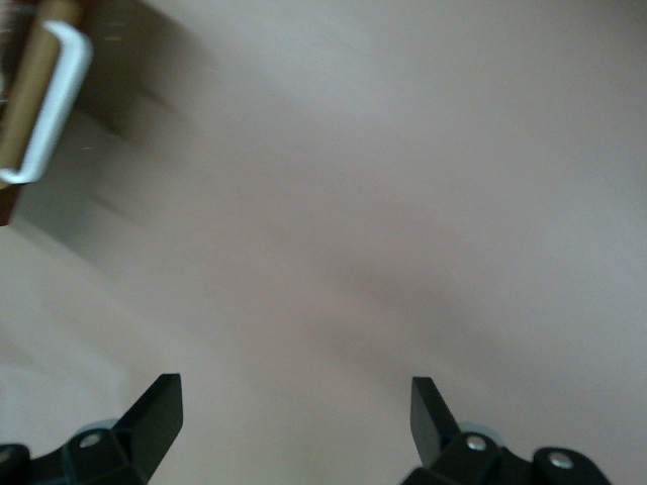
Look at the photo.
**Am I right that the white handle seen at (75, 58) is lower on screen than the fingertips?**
no

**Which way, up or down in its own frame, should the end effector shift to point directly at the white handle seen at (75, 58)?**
up

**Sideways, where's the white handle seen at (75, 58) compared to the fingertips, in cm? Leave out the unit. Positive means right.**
-21.4

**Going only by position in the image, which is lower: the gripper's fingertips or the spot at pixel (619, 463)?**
the spot at pixel (619, 463)

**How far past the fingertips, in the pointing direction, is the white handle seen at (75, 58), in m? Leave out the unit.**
0.213

